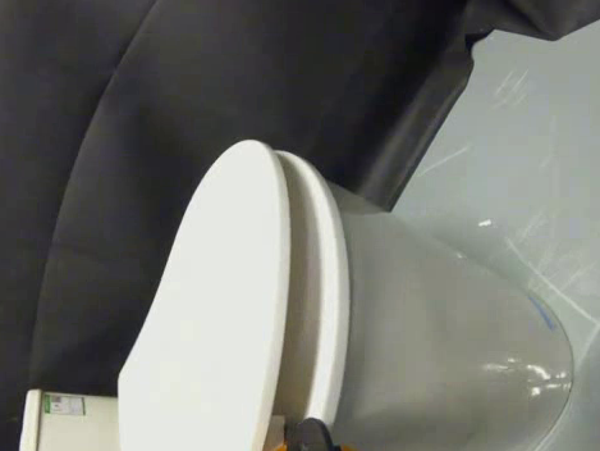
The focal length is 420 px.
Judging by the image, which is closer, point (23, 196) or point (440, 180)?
point (23, 196)

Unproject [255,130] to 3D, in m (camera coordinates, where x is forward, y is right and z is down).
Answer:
(0.733, -0.080, -0.197)

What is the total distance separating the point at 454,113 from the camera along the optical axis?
2.697ft

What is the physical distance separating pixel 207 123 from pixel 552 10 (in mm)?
684

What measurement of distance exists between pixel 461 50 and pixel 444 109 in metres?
0.168

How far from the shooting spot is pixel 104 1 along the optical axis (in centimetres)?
54.1

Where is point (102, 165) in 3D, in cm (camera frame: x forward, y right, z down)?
(65.4, -33.2, -12.6)

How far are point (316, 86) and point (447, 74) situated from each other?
30.4 centimetres

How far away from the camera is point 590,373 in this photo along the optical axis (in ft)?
1.243

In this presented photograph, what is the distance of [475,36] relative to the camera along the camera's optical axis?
801 millimetres

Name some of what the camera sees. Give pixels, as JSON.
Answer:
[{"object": "toilet", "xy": [380, 320]}]

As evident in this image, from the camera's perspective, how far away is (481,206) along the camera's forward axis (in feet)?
2.154

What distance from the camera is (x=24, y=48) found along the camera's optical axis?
52.0 cm

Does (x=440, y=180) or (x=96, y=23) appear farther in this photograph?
(x=440, y=180)

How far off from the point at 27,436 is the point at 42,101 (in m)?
0.585

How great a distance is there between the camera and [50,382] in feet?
2.439

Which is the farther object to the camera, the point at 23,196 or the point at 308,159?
the point at 308,159

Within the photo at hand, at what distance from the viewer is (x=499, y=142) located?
682 mm
